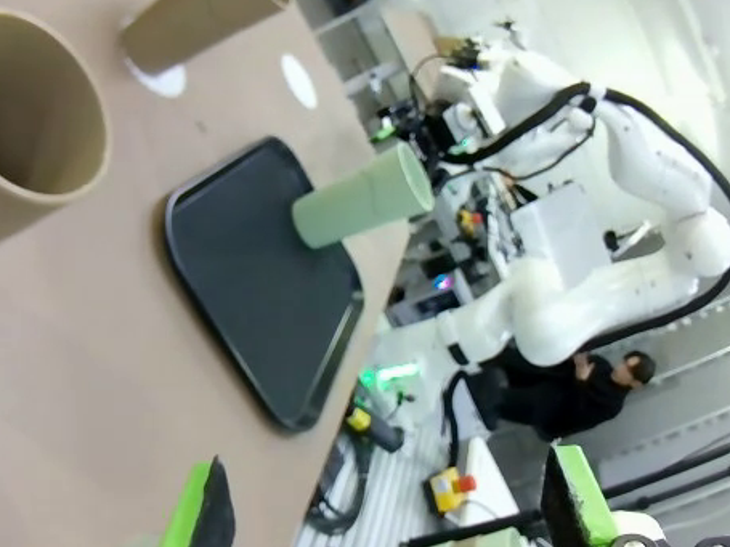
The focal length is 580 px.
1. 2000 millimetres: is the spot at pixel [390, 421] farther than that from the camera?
nope
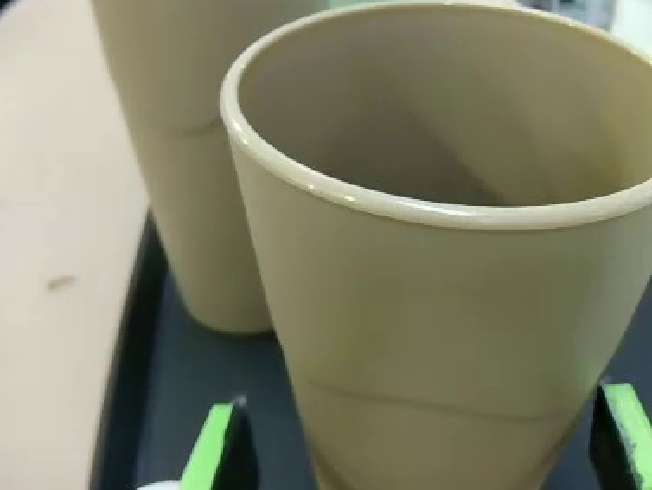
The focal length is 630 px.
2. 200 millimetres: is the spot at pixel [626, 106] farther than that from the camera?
nope
